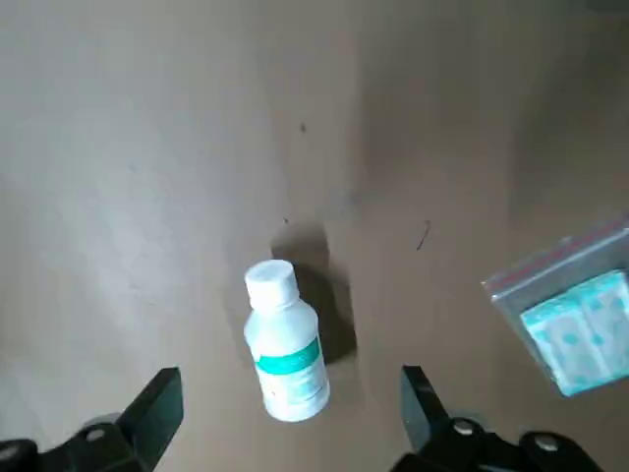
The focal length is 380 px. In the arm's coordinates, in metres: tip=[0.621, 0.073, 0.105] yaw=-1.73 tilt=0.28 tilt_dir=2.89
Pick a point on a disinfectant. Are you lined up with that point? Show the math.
Disinfectant: at (282, 342)
Where the gripper would land: (306, 263)
Gap right in the image ~ -0.013 m
Gap up in the image ~ -0.032 m
Image right, in the arm's axes = (cos(yaw), sin(yaw)) = (cos(-1.73), sin(-1.73)) = (-0.159, -0.987)
Image up, in the arm's axes = (-sin(yaw), cos(yaw)) = (0.987, -0.159)
Move = gap right * image right + gap up * image up = -0.013 * (-0.159, -0.987) + (-0.032) * (0.987, -0.159) = (-0.030, 0.018) m
New position = tip + move = (0.621, 0.073) + (-0.030, 0.018) = (0.591, 0.091) m
Distance to move = sqrt((-0.030)**2 + 0.018**2) = 0.035 m
Lined up (within 0.02 m)? 0.035 >= 0.02, so no
